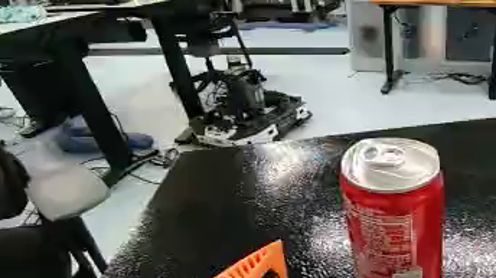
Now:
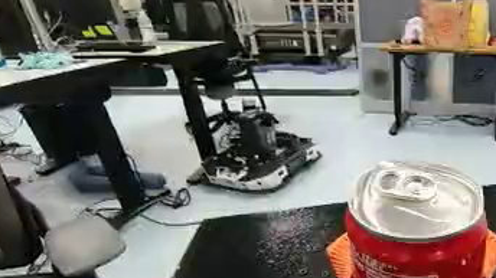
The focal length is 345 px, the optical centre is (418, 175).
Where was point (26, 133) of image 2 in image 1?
[6, 95]
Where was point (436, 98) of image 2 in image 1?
[428, 56]
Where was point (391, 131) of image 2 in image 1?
[383, 90]
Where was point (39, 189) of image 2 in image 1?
[24, 151]
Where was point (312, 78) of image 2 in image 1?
[300, 36]
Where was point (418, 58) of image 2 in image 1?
[410, 12]
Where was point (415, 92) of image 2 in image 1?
[408, 50]
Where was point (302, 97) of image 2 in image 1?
[289, 55]
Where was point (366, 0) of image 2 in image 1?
out of view
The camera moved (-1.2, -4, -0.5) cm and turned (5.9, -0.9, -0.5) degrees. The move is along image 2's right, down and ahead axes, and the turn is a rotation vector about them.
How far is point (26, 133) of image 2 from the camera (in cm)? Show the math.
Same point in image 1: (6, 95)
Lens distortion: too large to triangulate
Estimated depth ≈ 287.7 cm
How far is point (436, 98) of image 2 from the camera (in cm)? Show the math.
Same point in image 1: (428, 56)
Lens distortion: small
Corrected for the turn = (428, 56) rotated by (-5.9, 0.9, 0.5) degrees = (434, 95)
Disparity in y = 95 − 98 = -3 px, too small to triangulate
Estimated depth ≈ 329.8 cm
